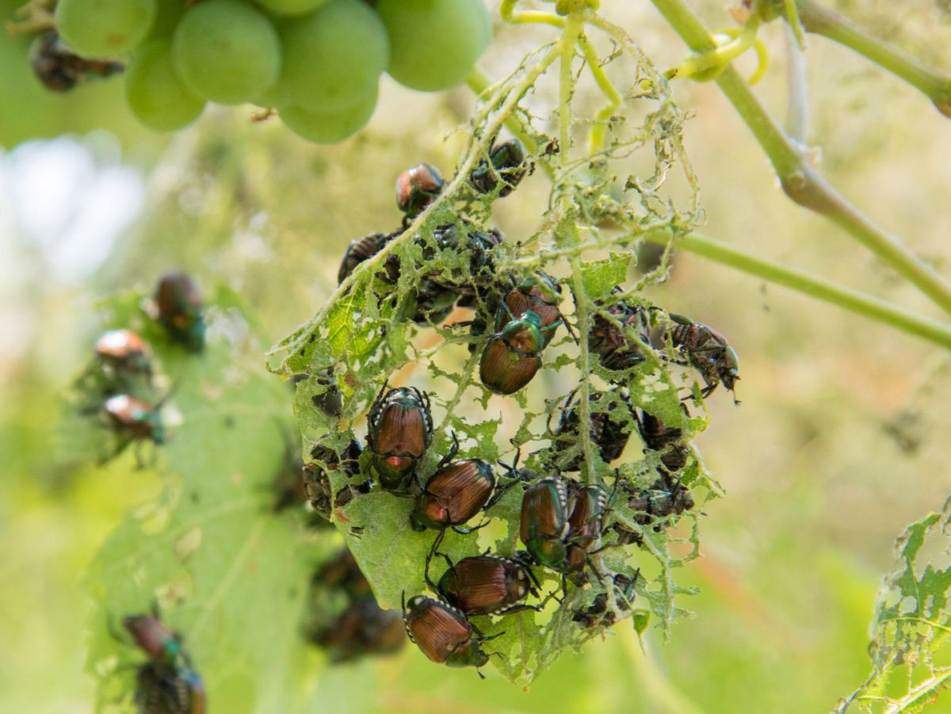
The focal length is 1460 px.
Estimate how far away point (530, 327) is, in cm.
16.5
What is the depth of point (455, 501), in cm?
16.5
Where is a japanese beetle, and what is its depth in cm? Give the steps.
Location: (456, 494)
Edge pixels: (410, 524), (494, 470)
Size in pixels = √((494 − 410)² + (524 − 470)²) = 100 px
Physical size ≈ 1.1 cm
Depth = focal length × physical size / size in pixels = 1460 × 1.1 / 100 = 16.1 cm
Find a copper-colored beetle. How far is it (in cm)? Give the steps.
Location: (399, 434)
Edge pixels: (391, 490), (405, 387)
Size in pixels = √((405 − 391)² + (490 − 387)²) = 104 px
Physical size ≈ 1.2 cm
Depth = focal length × physical size / size in pixels = 1460 × 1.2 / 104 = 16.8 cm
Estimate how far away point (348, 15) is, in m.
0.174
